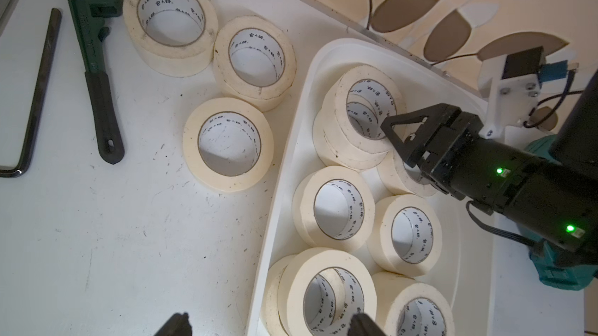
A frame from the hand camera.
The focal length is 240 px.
Operator: Pushing it away from the image centre, which direction does the black handle at 108,135 go: left or right?
a: left b: right
Robot: a: left
Operator: Select false or true: the black handle at 108,135 is to the left of the cream masking-tape roll at 228,141.
a: false b: true
Robot: b: true
Operator: Which way should the gripper move sideways to bump into the cream masking-tape roll at 228,141, right or left, from the camera's view?
a: right b: left
Robot: b: left
